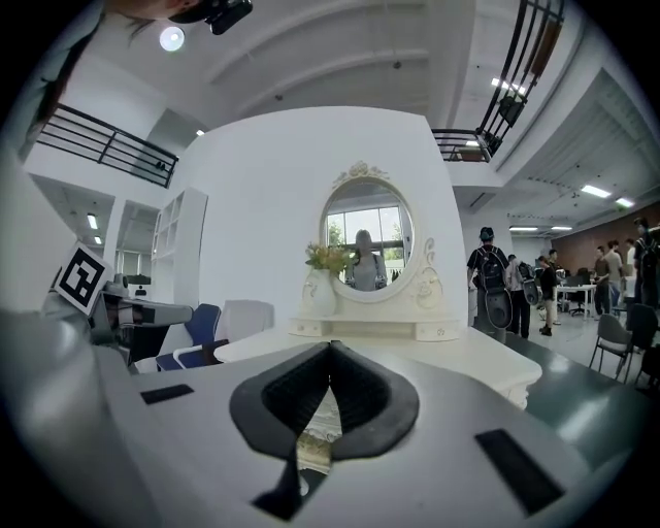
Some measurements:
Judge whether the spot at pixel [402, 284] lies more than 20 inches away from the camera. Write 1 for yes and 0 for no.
1
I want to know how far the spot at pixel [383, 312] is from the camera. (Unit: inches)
25.0 inches
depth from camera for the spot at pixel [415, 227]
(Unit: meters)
0.624 meters
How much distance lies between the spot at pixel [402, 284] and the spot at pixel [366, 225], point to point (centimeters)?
31.9 centimeters
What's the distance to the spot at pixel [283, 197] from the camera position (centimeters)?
91.0 centimeters
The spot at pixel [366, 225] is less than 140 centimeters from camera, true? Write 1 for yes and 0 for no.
1
